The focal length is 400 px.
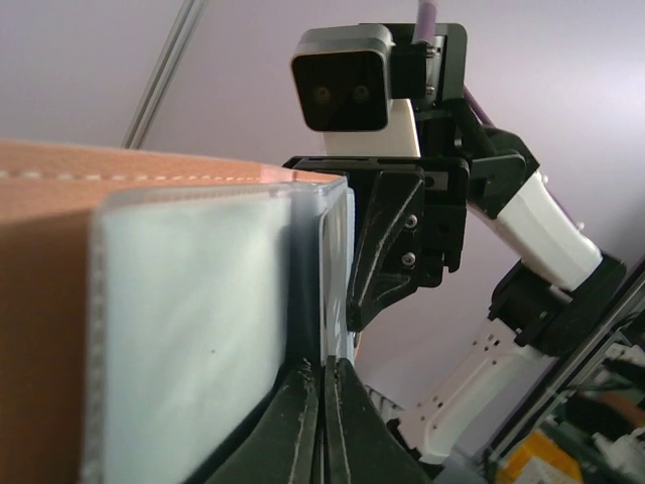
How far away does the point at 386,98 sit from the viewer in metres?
0.18

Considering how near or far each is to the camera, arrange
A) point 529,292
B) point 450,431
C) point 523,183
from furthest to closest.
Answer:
1. point 450,431
2. point 529,292
3. point 523,183

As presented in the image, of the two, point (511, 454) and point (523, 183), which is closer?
point (523, 183)

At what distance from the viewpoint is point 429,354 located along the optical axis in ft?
2.67

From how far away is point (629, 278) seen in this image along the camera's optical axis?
27.37 inches

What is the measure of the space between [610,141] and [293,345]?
78.0 cm

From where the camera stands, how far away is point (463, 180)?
0.20m

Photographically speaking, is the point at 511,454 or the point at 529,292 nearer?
the point at 529,292

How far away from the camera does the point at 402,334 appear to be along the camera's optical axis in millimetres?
818

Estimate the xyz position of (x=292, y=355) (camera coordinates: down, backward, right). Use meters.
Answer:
(0.029, -0.099, -0.007)

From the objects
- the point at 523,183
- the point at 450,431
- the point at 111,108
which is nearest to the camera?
the point at 523,183

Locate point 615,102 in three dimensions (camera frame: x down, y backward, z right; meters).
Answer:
(-0.228, -0.652, 0.494)

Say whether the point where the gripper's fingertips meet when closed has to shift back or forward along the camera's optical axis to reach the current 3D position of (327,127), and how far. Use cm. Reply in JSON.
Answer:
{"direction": "forward", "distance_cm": 9.9}

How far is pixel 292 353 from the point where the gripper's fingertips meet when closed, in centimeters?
1.0

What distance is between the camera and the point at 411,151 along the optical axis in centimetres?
20.9

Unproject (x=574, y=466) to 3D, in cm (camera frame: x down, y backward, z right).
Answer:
(49.9, -85.8, 56.1)

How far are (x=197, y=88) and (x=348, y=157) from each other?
733mm

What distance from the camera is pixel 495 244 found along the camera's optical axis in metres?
0.74

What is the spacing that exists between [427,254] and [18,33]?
0.67 meters

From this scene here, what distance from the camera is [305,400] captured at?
7.1 cm

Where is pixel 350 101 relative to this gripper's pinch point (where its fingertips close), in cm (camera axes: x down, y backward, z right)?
(-9.7, -8.5, 1.4)

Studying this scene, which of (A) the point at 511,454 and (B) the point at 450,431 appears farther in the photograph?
(A) the point at 511,454

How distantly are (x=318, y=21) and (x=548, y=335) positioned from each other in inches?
26.26

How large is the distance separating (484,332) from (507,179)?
0.845ft

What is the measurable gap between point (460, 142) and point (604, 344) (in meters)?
0.65

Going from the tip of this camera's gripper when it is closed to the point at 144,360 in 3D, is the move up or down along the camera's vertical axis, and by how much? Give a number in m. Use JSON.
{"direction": "up", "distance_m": 0.017}

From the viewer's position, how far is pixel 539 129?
0.68 meters
